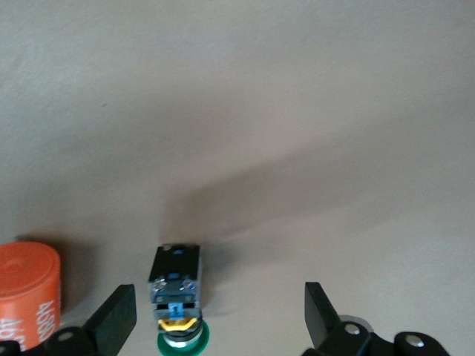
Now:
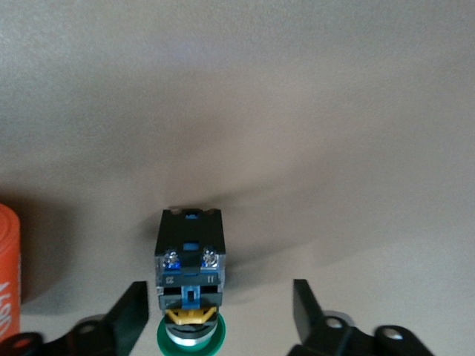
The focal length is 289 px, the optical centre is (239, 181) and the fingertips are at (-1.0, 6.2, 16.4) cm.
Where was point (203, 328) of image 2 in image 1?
[189, 333]
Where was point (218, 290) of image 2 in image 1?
[195, 306]
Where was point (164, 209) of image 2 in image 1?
[158, 246]
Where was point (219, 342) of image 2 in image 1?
[204, 343]
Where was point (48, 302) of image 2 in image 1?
[79, 313]
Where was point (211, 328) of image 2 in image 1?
[197, 333]
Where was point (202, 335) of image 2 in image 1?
[190, 339]
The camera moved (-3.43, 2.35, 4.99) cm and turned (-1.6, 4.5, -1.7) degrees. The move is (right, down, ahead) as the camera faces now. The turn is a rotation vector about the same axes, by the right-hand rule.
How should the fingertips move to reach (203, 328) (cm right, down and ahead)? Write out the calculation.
Match in image 1: (189, 333)
Lens distortion: small
With the camera's turn undone = (189, 333) rotated by (1.6, -4.5, 1.7) degrees = (162, 323)
Parallax in x = 162 - 203 = -41 px
Pixels from centre = 162 - 239 = -77 px
Depth = (focal length × move right - pixels from centre × move ahead) / parallax = (289 × (-3.43) - (-77) × 4.99) / (-41) = (-991.27 - (-384.23)) / (-41) = -607.04 / (-41) = 14.8 cm
Right of the camera = (x - centre x) × depth / focal length = (203 - 239) × 14.8 / 289 = -1.8 cm
Down from the camera = (y - centre y) × depth / focal length = (328 - 181) × 14.8 / 289 = 7.5 cm
Offset = (right, down, depth) - fingertips = (-1.8, 7.5, 14.8) - (-1.0, 6.2, 16.4) = (-0.8, 1.3, -1.6) cm
Between the fingers? maybe
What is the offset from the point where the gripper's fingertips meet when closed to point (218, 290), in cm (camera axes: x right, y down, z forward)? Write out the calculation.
Match in image 1: (195, 306)
Lens distortion: small
With the camera's turn undone = (195, 306) rotated by (1.6, -4.5, 1.7) degrees = (168, 297)
Parallax in x = 168 - 218 = -50 px
Pixels from centre = 168 - 239 = -71 px
Depth = (focal length × move right - pixels from centre × move ahead) / parallax = (289 × (-3.43) - (-71) × 4.99) / (-50) = (-991.27 - (-354.29)) / (-50) = -636.98 / (-50) = 12.7 cm
Right of the camera = (x - centre x) × depth / focal length = (218 - 239) × 12.7 / 289 = -0.9 cm
Down from the camera = (y - centre y) × depth / focal length = (290 - 181) × 12.7 / 289 = 4.8 cm
Offset = (right, down, depth) - fingertips = (-0.9, 4.8, 12.7) - (-1.0, 6.2, 16.4) = (0.1, -1.4, -3.7) cm
Between the fingers? maybe
